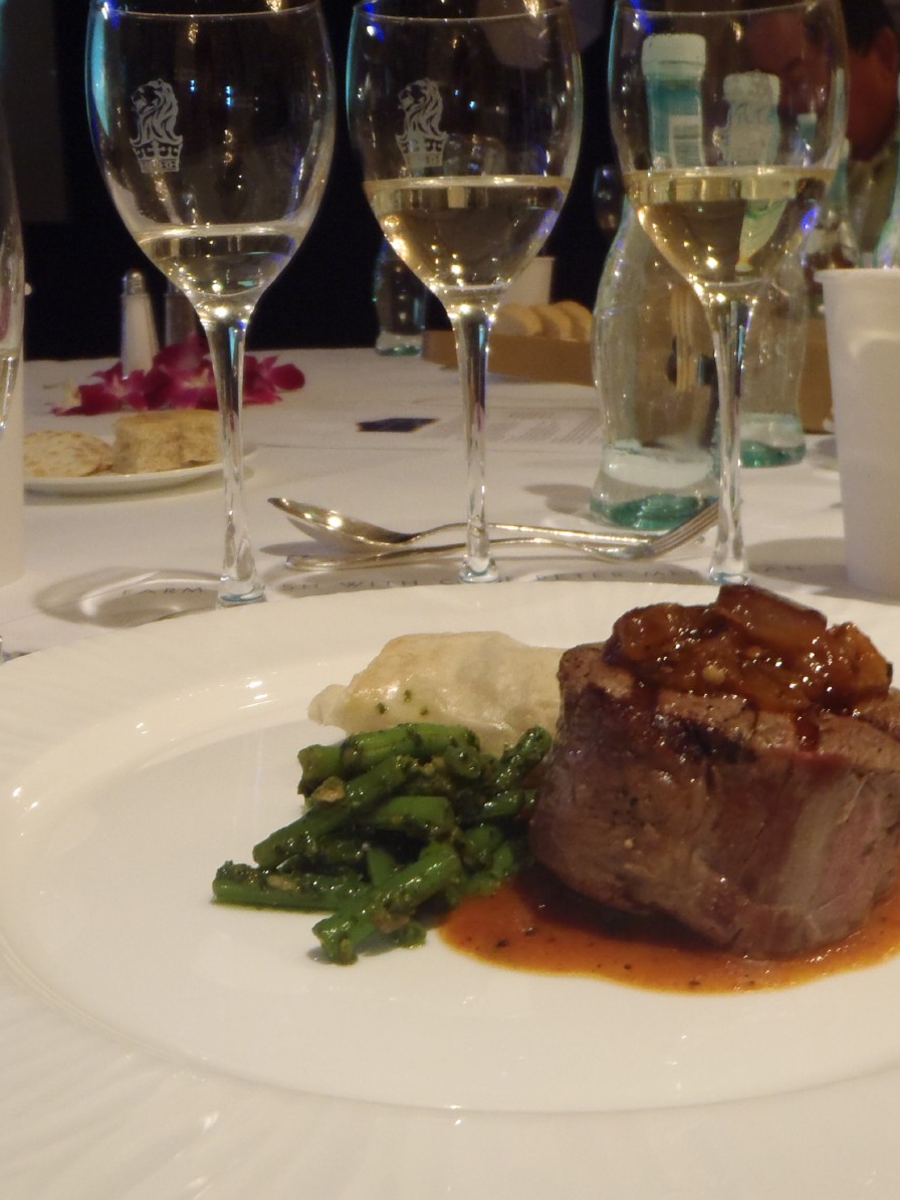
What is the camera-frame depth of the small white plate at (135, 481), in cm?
77.7
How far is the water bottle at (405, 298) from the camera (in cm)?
174.6
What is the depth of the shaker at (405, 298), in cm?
174.6
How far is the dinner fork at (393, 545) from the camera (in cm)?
56.4
